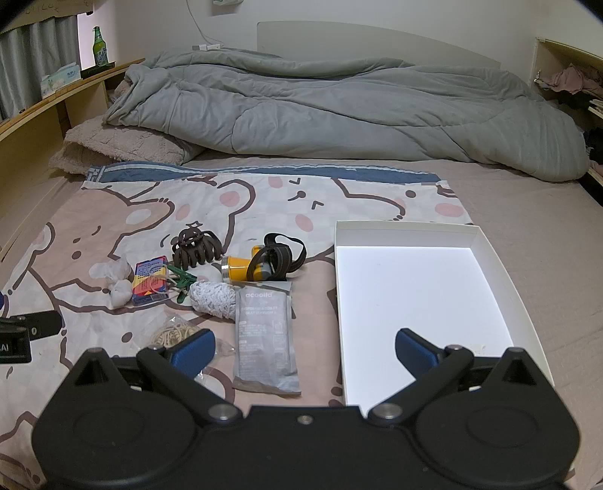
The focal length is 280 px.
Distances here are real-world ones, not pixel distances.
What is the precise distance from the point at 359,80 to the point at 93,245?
3.100 ft

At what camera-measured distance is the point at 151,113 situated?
591 millimetres

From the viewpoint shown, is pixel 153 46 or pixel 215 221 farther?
pixel 153 46

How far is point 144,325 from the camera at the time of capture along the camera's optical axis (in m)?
0.339

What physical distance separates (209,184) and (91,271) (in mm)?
312

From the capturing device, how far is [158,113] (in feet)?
1.965

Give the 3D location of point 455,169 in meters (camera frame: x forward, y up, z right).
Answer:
(0.706, 0.269, 0.433)

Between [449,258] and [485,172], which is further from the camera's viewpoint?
[485,172]

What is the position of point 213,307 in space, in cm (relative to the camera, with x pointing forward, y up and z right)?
(34.2, -5.8, -11.9)

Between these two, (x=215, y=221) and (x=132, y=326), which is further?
(x=215, y=221)

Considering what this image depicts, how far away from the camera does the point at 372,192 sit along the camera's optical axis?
57.1 centimetres

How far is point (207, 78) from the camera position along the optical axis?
2.315 feet

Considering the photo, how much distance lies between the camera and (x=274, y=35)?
88.2 centimetres

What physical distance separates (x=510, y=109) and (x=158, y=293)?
3.992 ft

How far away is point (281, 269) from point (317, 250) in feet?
0.391

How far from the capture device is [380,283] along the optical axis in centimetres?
40.6

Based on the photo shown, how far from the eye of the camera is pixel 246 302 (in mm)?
331

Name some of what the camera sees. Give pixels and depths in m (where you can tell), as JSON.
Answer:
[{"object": "grey sachet", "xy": [266, 332], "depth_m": 0.311}, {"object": "green bottle", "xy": [99, 46]}]
